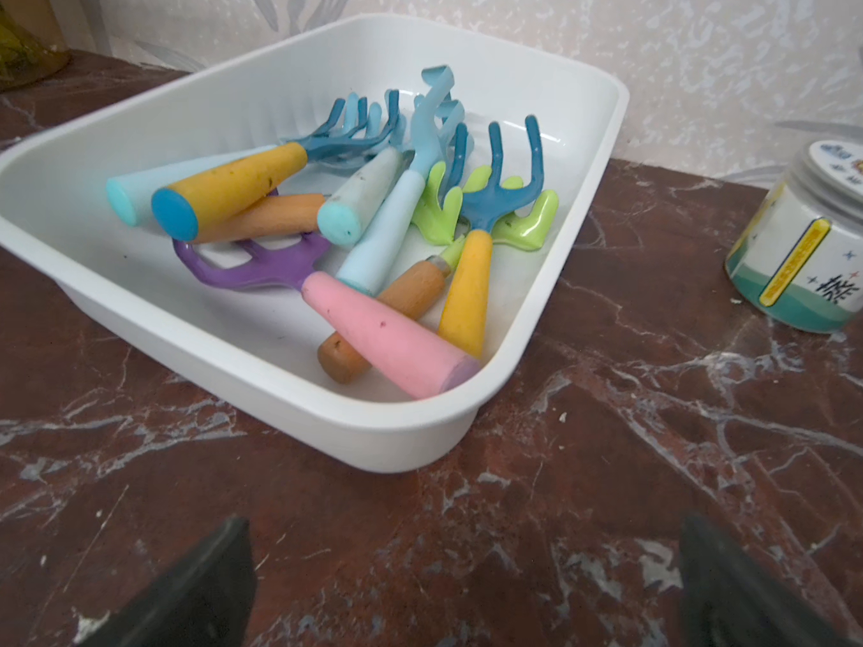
The yellow handle at (221, 192) lies roughly 20 centimetres from the fingertips.
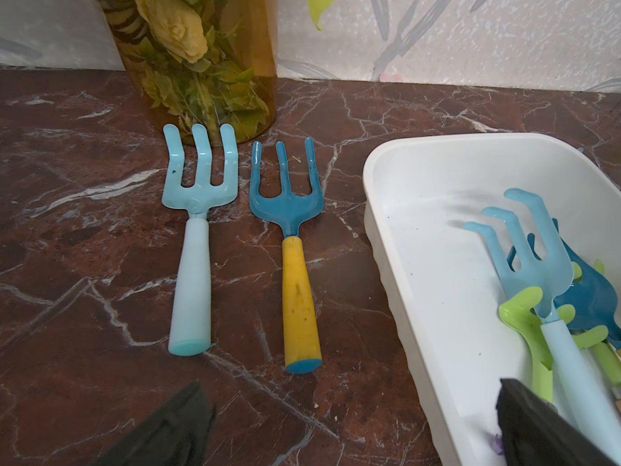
The yellow handle at (302, 353) lies roughly 11 centimetres from the fingertips.
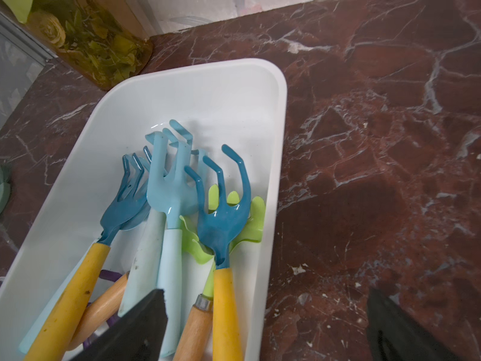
The yellow handle at (48, 347) lies roughly 21 centimetres from the fingertips.
